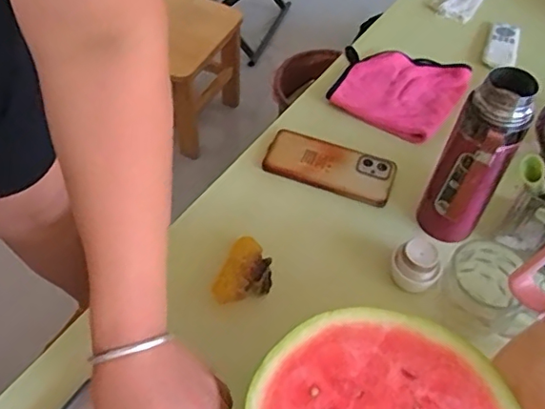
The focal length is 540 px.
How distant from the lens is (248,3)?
1.746 m

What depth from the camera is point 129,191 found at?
366 mm

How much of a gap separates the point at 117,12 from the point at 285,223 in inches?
16.00

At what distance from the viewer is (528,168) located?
0.542 meters

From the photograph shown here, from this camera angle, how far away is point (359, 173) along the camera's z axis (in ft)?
2.304

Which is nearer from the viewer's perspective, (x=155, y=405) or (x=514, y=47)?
(x=155, y=405)

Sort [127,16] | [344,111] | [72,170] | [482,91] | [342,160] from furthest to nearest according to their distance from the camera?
[344,111] → [342,160] → [482,91] → [72,170] → [127,16]

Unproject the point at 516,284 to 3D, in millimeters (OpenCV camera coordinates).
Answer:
(204, 66, 466)

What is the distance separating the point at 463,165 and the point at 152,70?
0.355 m

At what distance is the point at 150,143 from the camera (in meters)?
0.365

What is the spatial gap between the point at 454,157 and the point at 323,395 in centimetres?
29.7

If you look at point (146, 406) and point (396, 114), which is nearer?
point (146, 406)

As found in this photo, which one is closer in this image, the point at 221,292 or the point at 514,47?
the point at 221,292

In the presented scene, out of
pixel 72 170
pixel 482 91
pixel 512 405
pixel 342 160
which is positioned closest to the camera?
pixel 72 170

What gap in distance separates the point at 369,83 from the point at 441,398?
1.660 feet

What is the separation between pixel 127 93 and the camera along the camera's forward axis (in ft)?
1.129

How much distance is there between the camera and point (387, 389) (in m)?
0.427

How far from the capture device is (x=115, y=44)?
1.060ft

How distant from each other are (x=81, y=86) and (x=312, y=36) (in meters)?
1.475

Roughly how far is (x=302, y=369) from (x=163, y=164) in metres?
0.190

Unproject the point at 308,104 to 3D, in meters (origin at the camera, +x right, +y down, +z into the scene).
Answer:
(0.053, -0.149, 0.803)

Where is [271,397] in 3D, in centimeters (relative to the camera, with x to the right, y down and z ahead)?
(-0.1, 14.4, 41.5)

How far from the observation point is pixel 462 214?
0.606 meters
